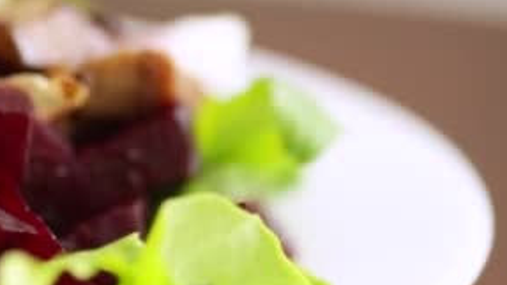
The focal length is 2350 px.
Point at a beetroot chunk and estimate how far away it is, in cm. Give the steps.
Location: (108, 169)
Opposite edges: (25, 193), (193, 142)
Size in the image = √((193 - 25)² + (193 - 142)²) = 176 px
Physical size ≈ 2.8 cm
Depth = focal length · physical size / size in the image = 2350 · 2.8 / 176 = 37.4 cm
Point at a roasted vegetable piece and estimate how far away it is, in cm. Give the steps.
Location: (133, 85)
Opposite edges: (87, 85), (191, 82)
Size in the image = √((191 - 87)² + (85 - 82)²) = 104 px
Physical size ≈ 1.7 cm
Depth = focal length · physical size / size in the image = 2350 · 1.7 / 104 = 38.4 cm
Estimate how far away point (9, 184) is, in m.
0.33
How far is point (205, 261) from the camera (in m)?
0.31
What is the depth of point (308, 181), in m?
0.39
